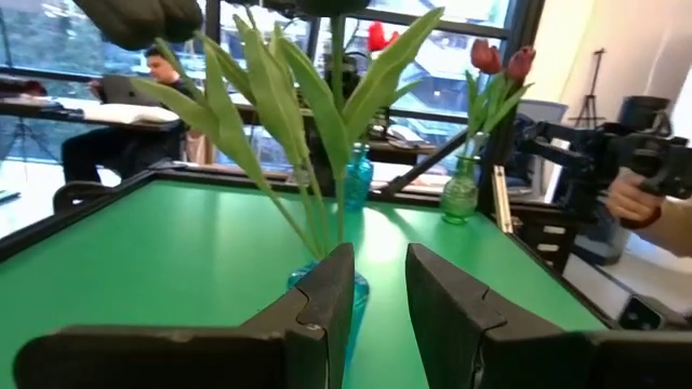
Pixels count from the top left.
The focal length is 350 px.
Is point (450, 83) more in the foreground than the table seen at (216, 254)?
no

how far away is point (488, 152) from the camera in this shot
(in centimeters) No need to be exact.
about 78 cm

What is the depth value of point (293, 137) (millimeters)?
about 250 mm

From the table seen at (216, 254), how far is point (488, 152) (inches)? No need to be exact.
about 24 in

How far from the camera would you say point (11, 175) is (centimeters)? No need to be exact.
about 270 cm

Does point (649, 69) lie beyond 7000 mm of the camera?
no

